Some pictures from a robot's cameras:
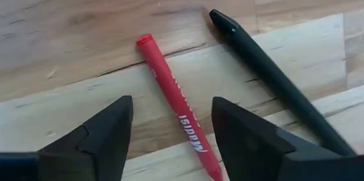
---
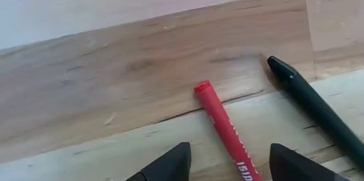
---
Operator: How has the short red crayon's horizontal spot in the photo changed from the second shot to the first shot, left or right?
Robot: Left
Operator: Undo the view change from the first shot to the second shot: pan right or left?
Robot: Right
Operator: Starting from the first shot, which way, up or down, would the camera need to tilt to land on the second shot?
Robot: Up
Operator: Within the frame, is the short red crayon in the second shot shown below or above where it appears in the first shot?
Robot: Below
